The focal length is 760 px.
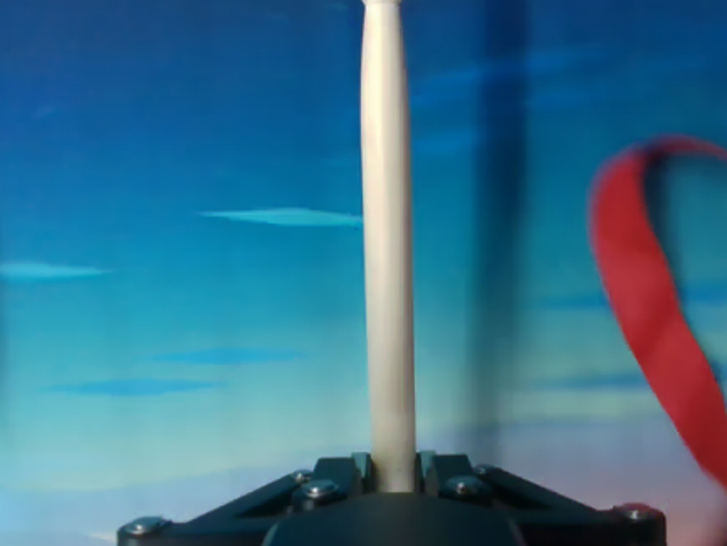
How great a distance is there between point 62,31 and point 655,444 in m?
0.279

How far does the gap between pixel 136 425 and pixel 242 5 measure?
164mm

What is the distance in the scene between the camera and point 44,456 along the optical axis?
0.985ft

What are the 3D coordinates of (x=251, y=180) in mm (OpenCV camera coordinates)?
(-42, -35, 288)

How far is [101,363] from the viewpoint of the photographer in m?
0.296

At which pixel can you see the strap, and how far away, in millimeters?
(670, 331), 300 millimeters

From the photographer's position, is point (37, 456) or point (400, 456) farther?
point (37, 456)

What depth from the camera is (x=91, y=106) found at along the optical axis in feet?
0.928

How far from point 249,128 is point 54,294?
96mm

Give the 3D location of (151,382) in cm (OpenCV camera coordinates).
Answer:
(-8.1, 4.2, 29.8)

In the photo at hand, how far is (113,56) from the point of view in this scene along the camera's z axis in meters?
0.281

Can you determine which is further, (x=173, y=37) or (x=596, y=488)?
(x=596, y=488)

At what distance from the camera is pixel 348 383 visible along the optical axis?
0.985 feet

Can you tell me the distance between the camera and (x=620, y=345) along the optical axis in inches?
11.89

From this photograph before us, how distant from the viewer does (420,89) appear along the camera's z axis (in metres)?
0.285

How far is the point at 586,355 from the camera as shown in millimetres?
302

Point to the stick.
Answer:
[387,214]

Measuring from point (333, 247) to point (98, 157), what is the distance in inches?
3.63

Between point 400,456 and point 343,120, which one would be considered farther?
point 343,120
